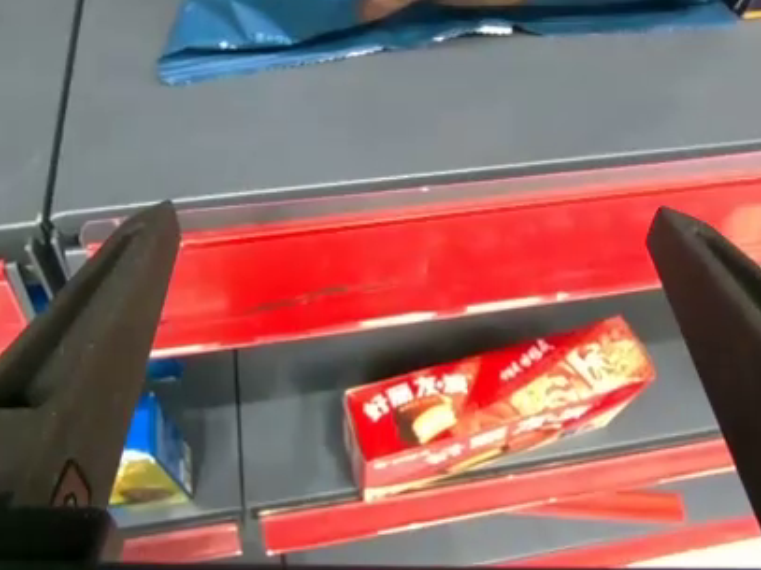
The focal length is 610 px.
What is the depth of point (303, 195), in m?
0.179
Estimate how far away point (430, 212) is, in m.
0.180
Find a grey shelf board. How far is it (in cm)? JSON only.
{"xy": [472, 109], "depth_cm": 20.0}
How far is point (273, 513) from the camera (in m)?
0.514
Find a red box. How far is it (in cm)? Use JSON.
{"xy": [438, 419], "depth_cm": 44.8}
